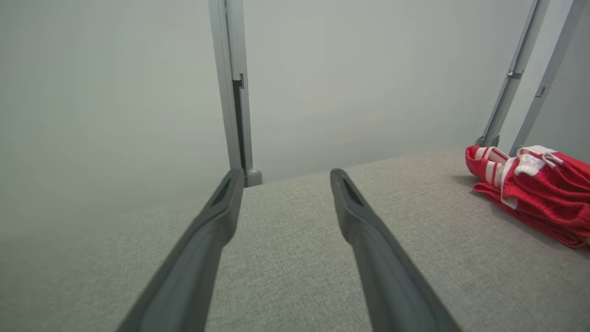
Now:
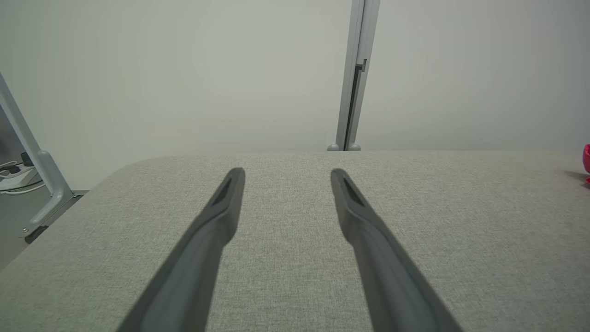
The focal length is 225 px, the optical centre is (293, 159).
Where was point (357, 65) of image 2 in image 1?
[235, 81]
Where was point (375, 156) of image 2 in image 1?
[252, 200]
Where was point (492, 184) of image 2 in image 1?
[385, 217]
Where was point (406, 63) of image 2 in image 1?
[289, 74]
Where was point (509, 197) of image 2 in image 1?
[404, 234]
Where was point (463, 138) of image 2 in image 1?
[362, 144]
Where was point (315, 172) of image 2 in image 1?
[153, 253]
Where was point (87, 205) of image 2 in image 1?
out of view
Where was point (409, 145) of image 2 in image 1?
[312, 159]
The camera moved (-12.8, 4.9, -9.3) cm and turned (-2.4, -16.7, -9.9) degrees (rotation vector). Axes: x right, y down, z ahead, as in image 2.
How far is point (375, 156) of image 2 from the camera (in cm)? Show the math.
Same point in image 1: (252, 200)
Lens distortion: small
Corrected for the turn = (252, 200) rotated by (2.4, 16.7, 9.9) degrees = (312, 188)
Shift in x = 312 - 375 = -63 px
Pixels from centre = 312 - 293 = 19 px
Depth = (focal length · move right - pixels from centre · move ahead) / shift = (225 · (-12.8) - 19 · (-9.3)) / (-63) = (-2880 - (-176.7)) / (-63) = -2703.3 / (-63) = 42.9 cm
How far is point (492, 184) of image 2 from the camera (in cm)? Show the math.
Same point in image 1: (385, 217)
Lens distortion: too large to triangulate
Depth ≈ 33.5 cm
